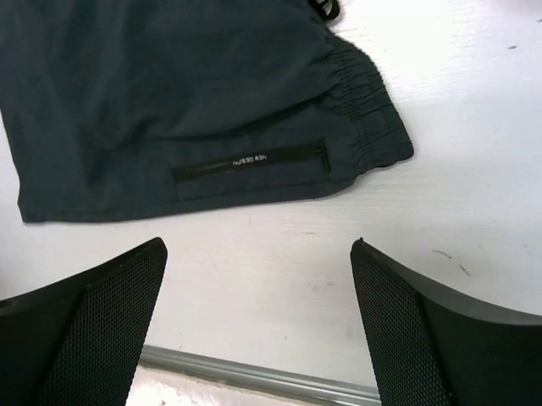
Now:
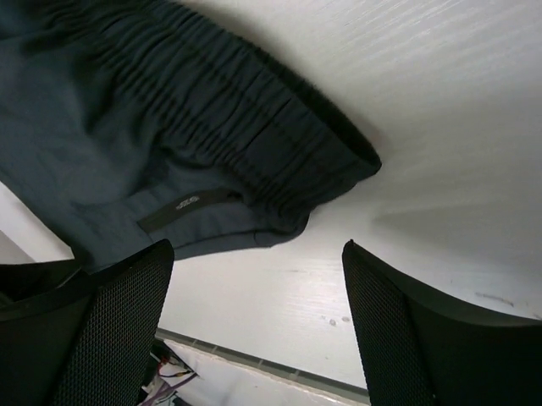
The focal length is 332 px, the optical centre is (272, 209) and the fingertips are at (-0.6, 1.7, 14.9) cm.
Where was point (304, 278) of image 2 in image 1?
[314, 240]
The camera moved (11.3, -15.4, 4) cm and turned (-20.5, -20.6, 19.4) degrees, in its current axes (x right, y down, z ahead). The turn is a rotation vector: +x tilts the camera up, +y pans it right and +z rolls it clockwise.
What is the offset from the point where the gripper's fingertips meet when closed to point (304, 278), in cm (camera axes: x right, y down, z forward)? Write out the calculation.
In image 1: (314, 240)
Lens distortion: small
Without the rotation = (314, 240) rotated by (20.5, 20.6, -19.4) degrees = (438, 74)
Disparity in y = 74 − 278 = -204 px
Pixels from centre = 74 − 209 = -135 px
Depth = (focal length × move down − pixels from centre × move ahead) / disparity = (332 × (-15.4) − (-135) × 4) / (-204) = (-5112.8 − (-540)) / (-204) = -4572.8 / (-204) = 22.4 cm
Right of the camera = (x − centre x) × depth / focal length = (304 − 272) × 22.4 / 332 = 2.2 cm
Down from the camera = (y − centre y) × depth / focal length = (278 − 209) × 22.4 / 332 = 4.7 cm
From the fingertips = (right, down, depth) − fingertips = (2.2, 4.7, 22.4) − (-0.6, 1.7, 14.9) = (2.8, 3.0, 7.5) cm
Is that point where the fingertips would close? no
